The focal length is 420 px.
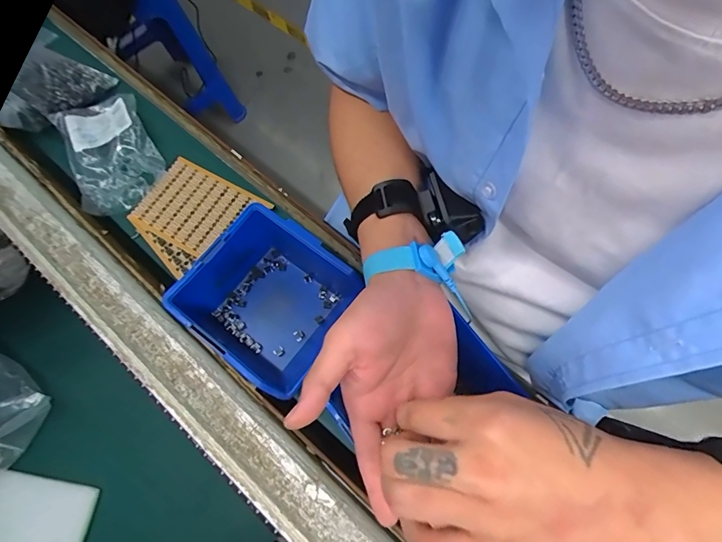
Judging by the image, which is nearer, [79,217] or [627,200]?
[627,200]

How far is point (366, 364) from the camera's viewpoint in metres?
0.274

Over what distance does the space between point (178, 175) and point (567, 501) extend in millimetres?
446

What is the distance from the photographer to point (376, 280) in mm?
296

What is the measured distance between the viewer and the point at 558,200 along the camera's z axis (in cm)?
25.5

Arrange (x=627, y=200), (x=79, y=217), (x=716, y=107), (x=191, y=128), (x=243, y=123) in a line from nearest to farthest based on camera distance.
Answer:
1. (x=716, y=107)
2. (x=627, y=200)
3. (x=79, y=217)
4. (x=191, y=128)
5. (x=243, y=123)

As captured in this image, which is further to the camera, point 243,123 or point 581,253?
point 243,123

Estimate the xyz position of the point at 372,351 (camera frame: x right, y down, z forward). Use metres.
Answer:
(0.008, 0.051, 0.271)

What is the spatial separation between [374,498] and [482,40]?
0.928 feet

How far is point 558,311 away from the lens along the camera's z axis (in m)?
0.329

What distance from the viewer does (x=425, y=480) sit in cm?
21.4

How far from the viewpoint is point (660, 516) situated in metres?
0.209

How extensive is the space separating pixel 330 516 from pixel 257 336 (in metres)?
0.169

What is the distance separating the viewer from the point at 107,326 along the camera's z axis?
348mm

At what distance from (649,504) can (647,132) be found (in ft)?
0.591

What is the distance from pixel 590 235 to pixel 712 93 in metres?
0.102

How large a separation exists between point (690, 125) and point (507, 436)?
160 millimetres

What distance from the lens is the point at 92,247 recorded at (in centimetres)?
37.0

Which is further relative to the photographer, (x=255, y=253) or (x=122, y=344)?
(x=255, y=253)

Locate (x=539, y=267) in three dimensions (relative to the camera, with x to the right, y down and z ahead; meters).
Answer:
(0.142, -0.002, 0.337)

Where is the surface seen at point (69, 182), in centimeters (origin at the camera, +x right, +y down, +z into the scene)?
(-32.9, -10.0, 47.8)

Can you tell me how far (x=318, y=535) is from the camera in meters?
0.289

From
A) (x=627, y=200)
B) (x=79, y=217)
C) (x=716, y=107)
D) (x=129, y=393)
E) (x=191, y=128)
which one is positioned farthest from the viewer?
(x=191, y=128)
